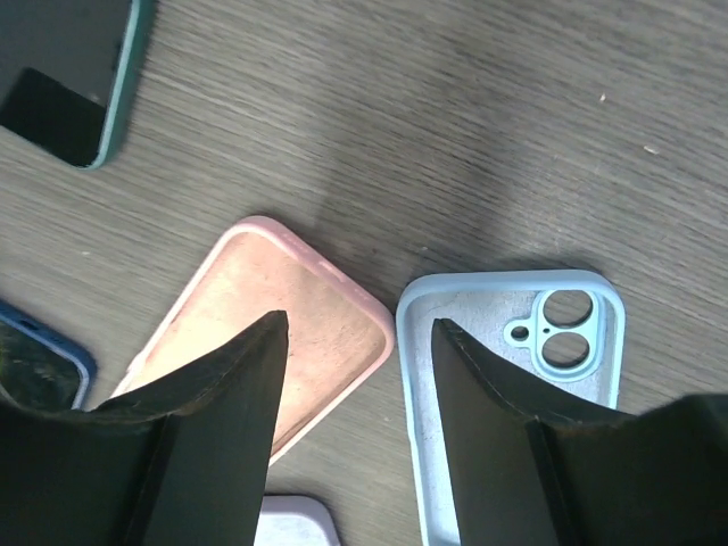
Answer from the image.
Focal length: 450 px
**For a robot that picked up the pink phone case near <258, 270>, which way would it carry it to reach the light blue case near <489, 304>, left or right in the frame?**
right

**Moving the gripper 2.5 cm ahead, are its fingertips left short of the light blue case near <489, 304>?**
Nope.

